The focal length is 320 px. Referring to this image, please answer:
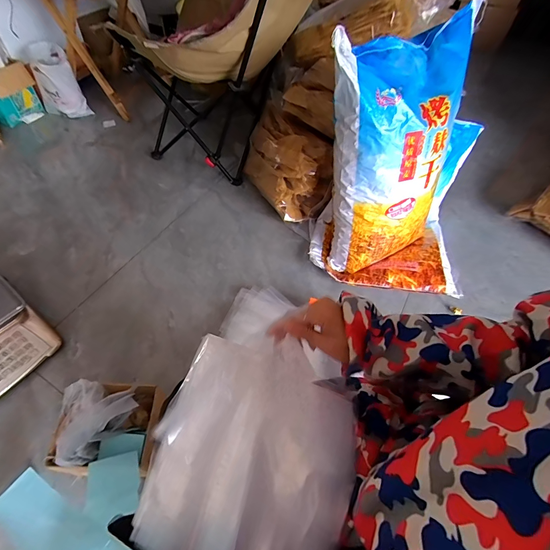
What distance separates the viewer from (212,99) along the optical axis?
1332 millimetres

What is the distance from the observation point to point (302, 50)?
3.463 ft

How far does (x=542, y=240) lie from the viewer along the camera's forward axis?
1.069m

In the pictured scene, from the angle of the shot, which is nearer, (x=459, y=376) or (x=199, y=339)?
(x=459, y=376)

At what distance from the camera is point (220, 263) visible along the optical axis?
997 mm

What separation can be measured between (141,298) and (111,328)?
0.350 feet

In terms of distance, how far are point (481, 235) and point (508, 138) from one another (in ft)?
1.622

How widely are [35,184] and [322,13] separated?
1.433 metres

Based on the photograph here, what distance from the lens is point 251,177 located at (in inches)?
44.46

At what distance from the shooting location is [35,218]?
1.026 meters

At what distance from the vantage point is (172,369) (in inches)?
30.11

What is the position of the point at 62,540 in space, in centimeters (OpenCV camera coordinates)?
(-24.0, 29.9, 36.1)

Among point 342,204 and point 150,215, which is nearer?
point 342,204

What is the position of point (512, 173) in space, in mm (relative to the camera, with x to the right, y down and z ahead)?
(974, -420, 1343)

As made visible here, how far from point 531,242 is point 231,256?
973 mm

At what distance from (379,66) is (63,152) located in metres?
1.408

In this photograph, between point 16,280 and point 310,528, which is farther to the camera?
point 16,280

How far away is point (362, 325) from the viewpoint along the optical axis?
0.345 m

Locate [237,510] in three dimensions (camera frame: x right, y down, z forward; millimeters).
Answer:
(-39, 239, 333)

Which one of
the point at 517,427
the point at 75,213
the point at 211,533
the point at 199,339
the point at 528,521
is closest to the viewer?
the point at 528,521

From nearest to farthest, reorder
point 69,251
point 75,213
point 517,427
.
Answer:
point 517,427 < point 69,251 < point 75,213

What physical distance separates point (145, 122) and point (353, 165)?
56.98 inches

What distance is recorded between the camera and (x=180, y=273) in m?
0.956
